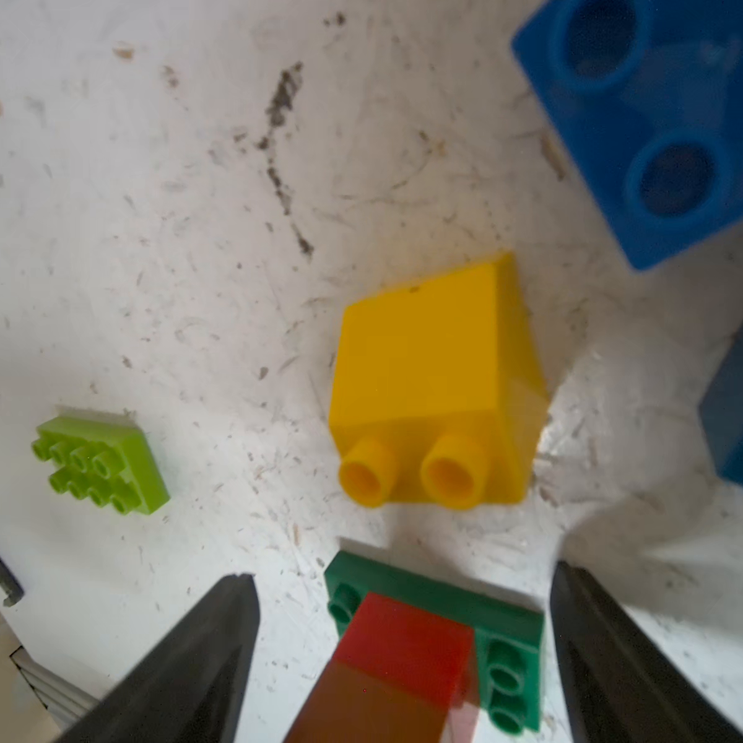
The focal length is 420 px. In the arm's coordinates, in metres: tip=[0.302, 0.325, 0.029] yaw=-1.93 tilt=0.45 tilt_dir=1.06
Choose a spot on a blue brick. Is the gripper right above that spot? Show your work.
Blue brick: at (706, 101)
Going straight down, the gripper lands at: (436, 527)
Gap right in the image: about 0.036 m
Gap up in the image: about 0.091 m
Image right, in the arm's axes = (cos(yaw), sin(yaw)) = (cos(-1.93), sin(-1.93)) = (-0.352, -0.936)
Image up, in the arm's axes = (-sin(yaw), cos(yaw)) = (0.936, -0.352)
Move = gap right * image right + gap up * image up = 0.036 * (-0.352, -0.936) + 0.091 * (0.936, -0.352) = (0.073, -0.066) m
Goal = tip + move = (0.302, 0.325) + (0.073, -0.066) = (0.375, 0.259) m
Length of the move = sqrt(0.073^2 + (-0.066)^2) = 0.098 m
Lined up (within 0.02 m)? 0.098 >= 0.02, so no
